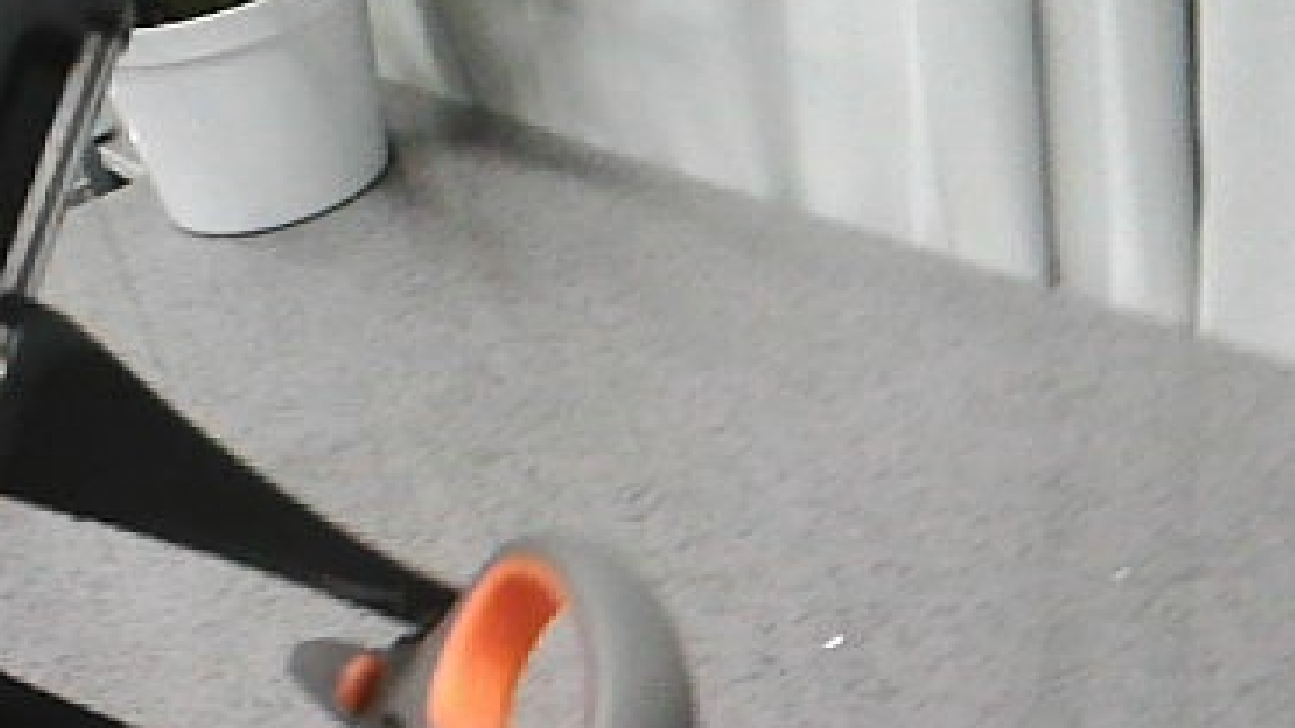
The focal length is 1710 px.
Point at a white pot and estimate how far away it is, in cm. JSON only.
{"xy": [250, 106], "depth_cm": 97.0}
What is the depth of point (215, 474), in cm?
22.7
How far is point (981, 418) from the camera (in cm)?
68.9
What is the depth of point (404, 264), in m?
0.954
